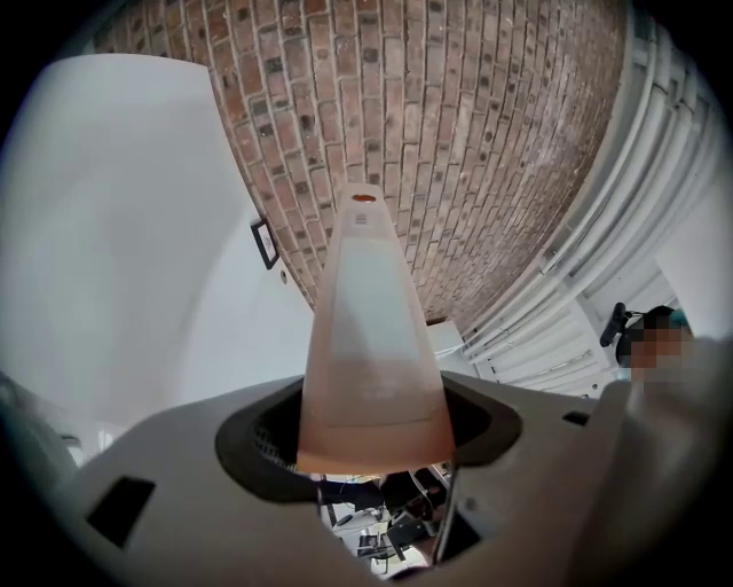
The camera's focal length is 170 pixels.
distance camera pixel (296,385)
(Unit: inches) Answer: Approx. 3.5 in
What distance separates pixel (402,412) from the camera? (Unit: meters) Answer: Approx. 0.075 m
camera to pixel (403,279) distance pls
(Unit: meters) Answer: Approx. 0.122 m
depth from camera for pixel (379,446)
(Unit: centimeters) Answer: Approx. 6.4 cm
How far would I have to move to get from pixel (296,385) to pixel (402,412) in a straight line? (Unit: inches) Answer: Approx. 2.4 in
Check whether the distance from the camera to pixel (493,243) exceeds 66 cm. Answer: Yes
